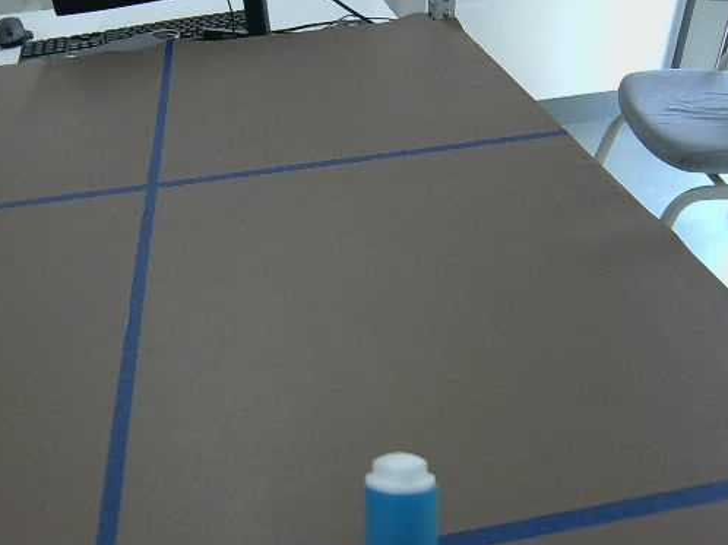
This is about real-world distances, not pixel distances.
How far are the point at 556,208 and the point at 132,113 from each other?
48.3 cm

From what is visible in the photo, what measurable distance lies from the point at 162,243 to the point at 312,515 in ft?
0.943

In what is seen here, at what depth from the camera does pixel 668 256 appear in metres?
0.509

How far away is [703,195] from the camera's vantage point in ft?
5.253

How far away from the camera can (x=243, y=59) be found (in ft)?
2.938

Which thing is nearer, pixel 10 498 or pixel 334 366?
pixel 10 498

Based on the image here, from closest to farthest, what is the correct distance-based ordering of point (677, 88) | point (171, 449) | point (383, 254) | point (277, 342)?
point (171, 449) → point (277, 342) → point (383, 254) → point (677, 88)

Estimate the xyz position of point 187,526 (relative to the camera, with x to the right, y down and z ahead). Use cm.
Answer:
(-8.9, 12.9, 33.8)

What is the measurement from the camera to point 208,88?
0.814 metres

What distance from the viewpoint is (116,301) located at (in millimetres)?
487

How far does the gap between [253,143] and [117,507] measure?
0.424m

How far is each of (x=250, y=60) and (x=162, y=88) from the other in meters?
0.131

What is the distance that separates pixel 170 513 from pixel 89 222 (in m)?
0.317

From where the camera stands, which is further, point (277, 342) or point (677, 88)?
point (677, 88)

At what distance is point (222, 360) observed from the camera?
1.426 feet

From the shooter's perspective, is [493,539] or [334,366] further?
[334,366]

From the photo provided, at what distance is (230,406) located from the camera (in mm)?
402

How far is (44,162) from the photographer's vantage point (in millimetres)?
671

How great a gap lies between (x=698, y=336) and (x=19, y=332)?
454mm

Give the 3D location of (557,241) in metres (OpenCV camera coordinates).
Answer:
(0.150, -0.024, 0.529)

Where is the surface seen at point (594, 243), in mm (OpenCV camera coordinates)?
(177, -23, 526)

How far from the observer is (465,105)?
0.744 meters

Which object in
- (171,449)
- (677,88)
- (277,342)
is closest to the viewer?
(171,449)
